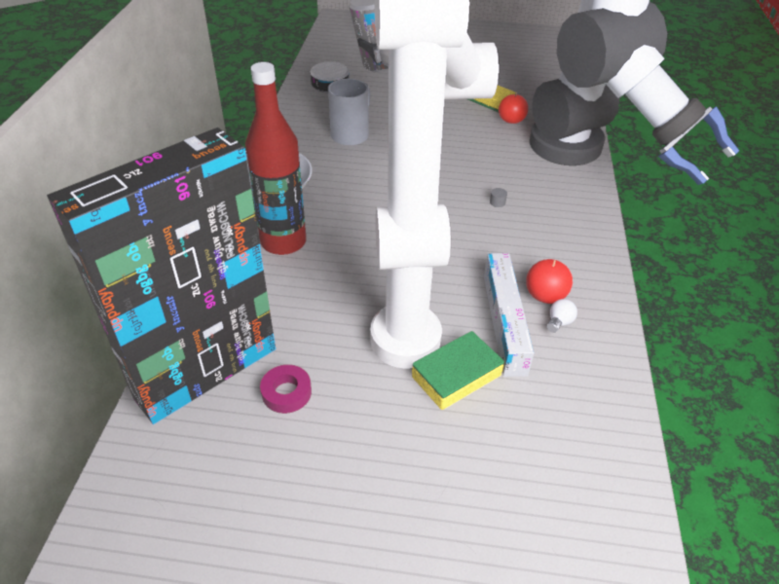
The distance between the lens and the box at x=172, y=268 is 72.0 cm.
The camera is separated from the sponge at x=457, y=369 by 87.2 cm.
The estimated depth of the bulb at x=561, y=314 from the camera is 94.7 cm.
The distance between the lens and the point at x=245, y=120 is 261.3 cm.
